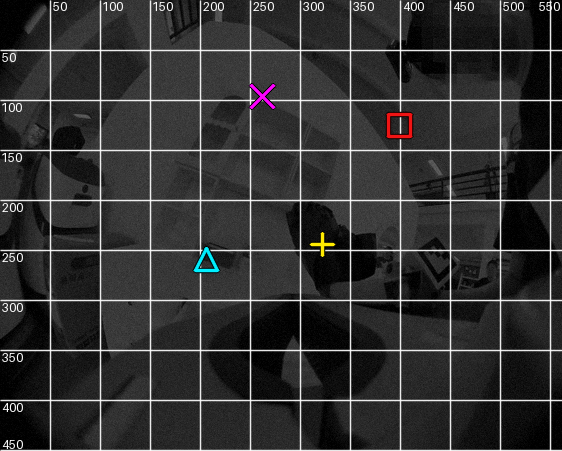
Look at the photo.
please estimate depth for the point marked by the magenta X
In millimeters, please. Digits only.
1047
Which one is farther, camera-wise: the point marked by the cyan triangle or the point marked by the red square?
point marked by the red square
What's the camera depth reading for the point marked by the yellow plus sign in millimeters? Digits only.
184
